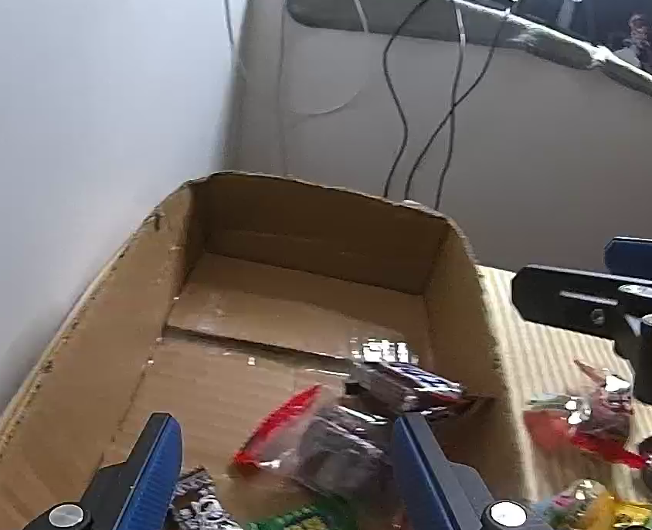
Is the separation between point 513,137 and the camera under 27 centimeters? nope
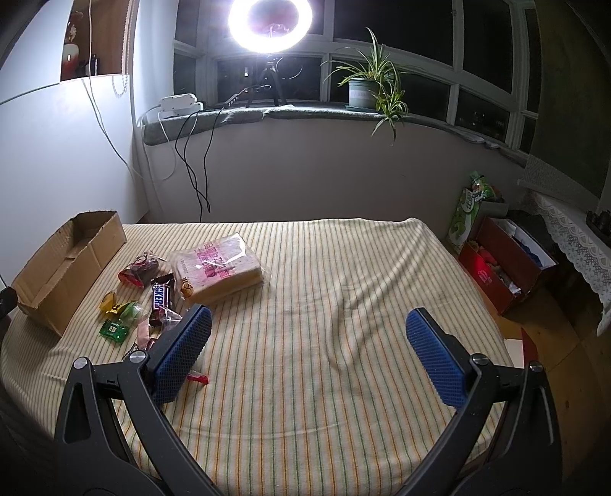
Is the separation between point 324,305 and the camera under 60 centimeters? yep
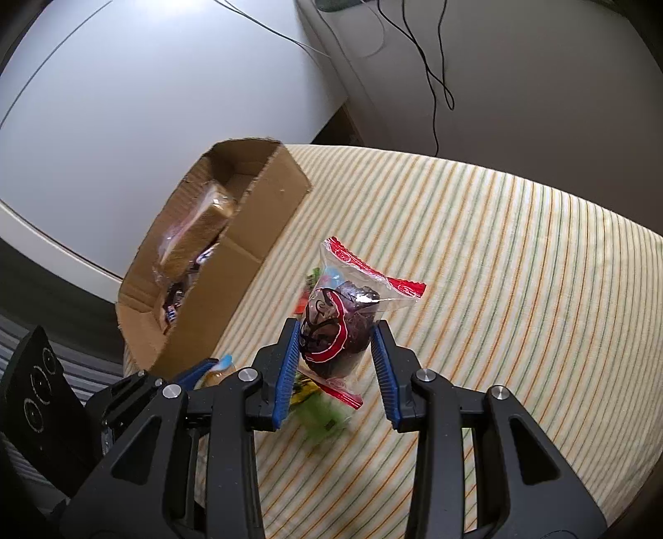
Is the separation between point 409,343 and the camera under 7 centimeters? nope
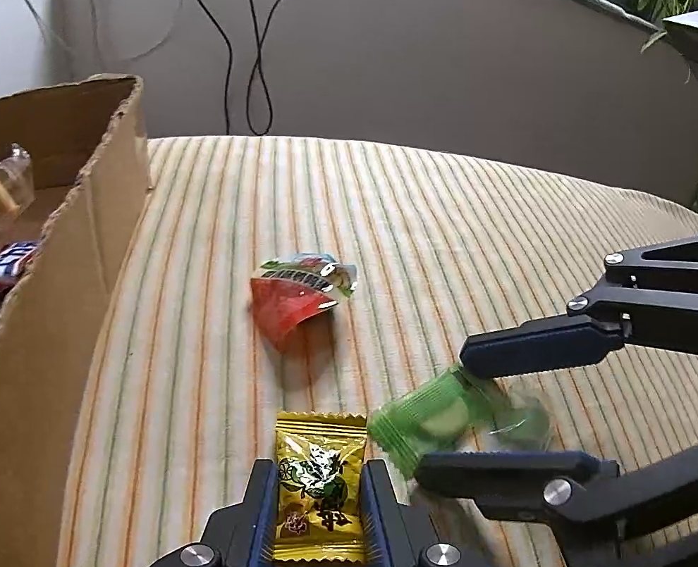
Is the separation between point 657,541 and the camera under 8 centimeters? nope
